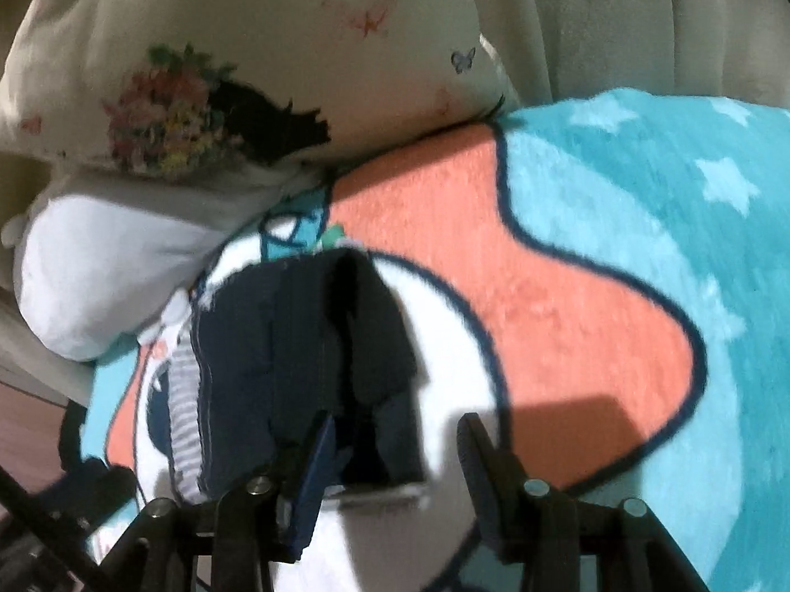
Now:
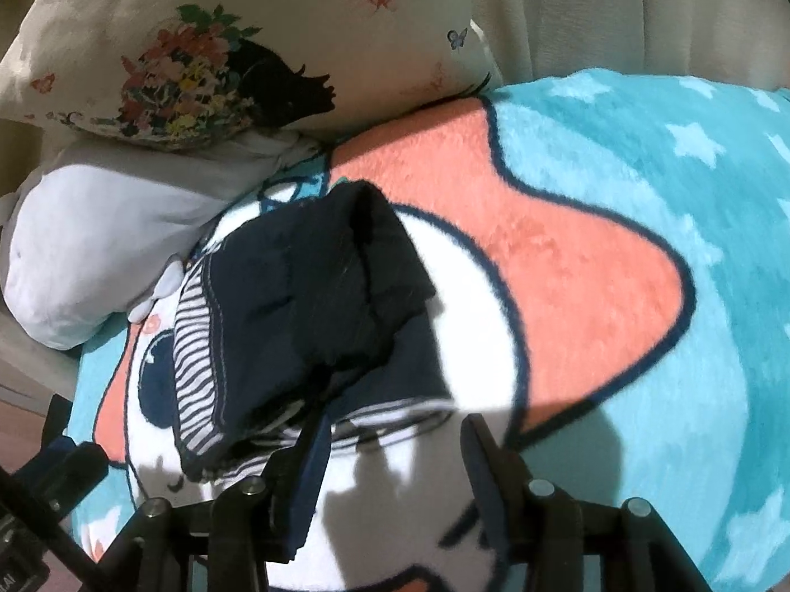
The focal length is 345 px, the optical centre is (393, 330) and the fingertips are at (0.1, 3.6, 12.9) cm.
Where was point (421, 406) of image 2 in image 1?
[393, 490]
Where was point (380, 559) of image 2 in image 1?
out of view
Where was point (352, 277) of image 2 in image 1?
[331, 355]
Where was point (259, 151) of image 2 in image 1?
[260, 181]
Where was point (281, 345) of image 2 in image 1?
[261, 416]
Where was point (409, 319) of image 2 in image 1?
[390, 397]
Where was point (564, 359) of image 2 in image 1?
[548, 448]
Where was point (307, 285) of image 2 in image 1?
[287, 359]
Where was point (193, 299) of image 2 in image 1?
[185, 354]
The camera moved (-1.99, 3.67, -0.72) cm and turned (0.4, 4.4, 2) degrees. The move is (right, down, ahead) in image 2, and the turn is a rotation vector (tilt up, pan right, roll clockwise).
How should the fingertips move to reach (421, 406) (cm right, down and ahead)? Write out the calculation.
Same point in image 1: (393, 490)
Lens distortion: too large to triangulate
Depth: about 14.0 cm
Right of the camera = (x - centre x) * depth / focal length = (421 - 393) * 14.0 / 345 = 1.1 cm
Down from the camera = (y - centre y) * depth / focal length = (406 - 330) * 14.0 / 345 = 3.1 cm
From the fingertips = (right, down, depth) - fingertips = (1.1, 3.1, 14.0) - (0.1, 3.6, 12.9) = (1.0, -0.5, 1.1) cm
Between the fingers? maybe
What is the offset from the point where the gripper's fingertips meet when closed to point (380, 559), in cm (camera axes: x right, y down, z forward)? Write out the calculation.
Same point in image 1: out of view, so can't triangulate
Depth: about 13.8 cm
Right of the camera: about -0.6 cm
Down from the camera: about 10.9 cm
From the fingertips = (right, down, depth) - fingertips = (-0.6, 10.9, 13.8) - (0.1, 3.6, 12.9) = (-0.7, 7.3, 0.9) cm
Between the fingers? no
